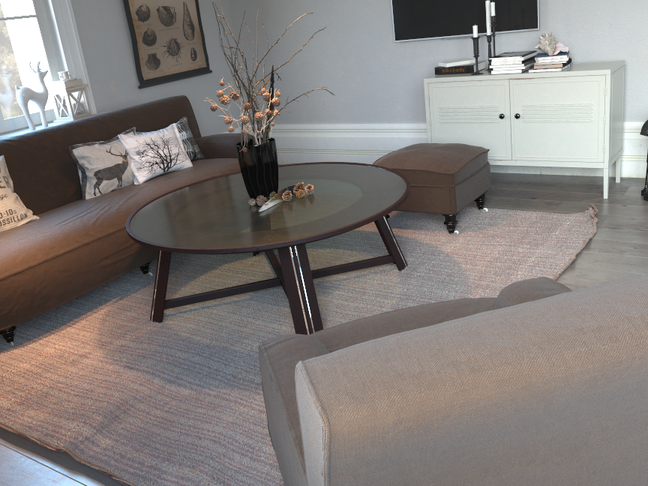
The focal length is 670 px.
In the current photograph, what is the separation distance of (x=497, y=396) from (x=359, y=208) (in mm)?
1833

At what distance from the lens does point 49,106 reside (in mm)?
4436

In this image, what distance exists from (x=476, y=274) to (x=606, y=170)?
134 centimetres

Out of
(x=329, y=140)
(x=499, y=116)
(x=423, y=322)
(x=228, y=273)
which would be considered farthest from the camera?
(x=329, y=140)

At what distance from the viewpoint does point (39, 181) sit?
3679 millimetres

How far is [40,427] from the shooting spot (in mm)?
2312

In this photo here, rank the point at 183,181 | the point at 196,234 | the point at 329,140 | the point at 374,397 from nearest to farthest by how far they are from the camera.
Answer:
the point at 374,397, the point at 196,234, the point at 183,181, the point at 329,140

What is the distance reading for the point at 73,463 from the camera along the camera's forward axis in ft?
7.09

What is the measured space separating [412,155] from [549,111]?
0.93 m

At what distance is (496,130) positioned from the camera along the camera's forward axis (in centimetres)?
420

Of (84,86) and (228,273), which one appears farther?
(84,86)

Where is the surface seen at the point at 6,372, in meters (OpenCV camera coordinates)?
(-1.32, 0.54, 2.76)

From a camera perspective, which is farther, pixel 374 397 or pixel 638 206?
pixel 638 206

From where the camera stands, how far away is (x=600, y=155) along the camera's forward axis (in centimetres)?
391

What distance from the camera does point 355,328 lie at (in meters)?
1.84

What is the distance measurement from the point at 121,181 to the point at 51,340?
1.18 meters

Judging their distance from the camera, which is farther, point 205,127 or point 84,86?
point 205,127

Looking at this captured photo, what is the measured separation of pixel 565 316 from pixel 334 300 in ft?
6.72

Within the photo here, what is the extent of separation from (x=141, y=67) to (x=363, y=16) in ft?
5.62

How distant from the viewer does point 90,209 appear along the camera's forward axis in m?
3.46

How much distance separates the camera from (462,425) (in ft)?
3.15

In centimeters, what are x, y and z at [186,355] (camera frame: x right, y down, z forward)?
(-56, 46, 269)

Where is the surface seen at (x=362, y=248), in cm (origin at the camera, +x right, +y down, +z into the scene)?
(21, 3, 365)
